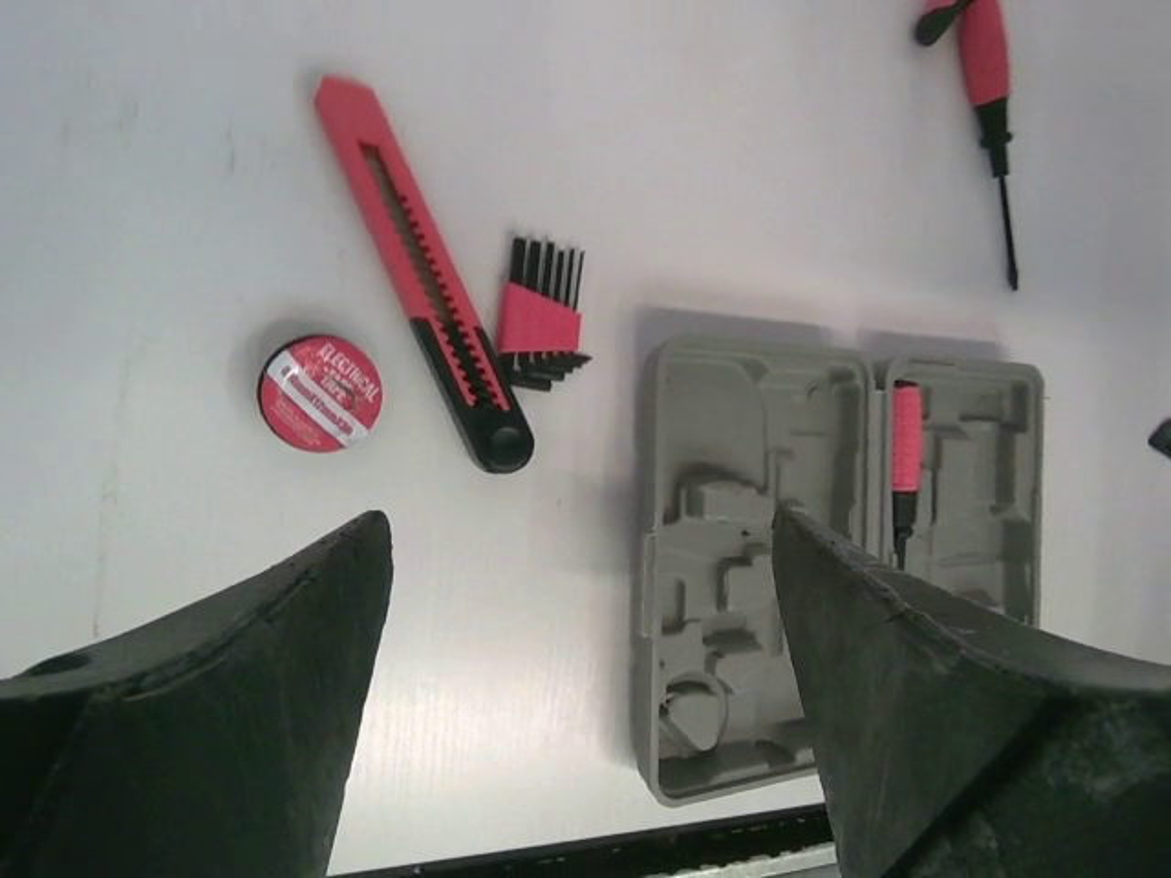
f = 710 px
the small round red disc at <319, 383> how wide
0.042 metres
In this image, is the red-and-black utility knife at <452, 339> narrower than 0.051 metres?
yes
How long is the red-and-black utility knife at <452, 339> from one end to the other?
0.160 metres
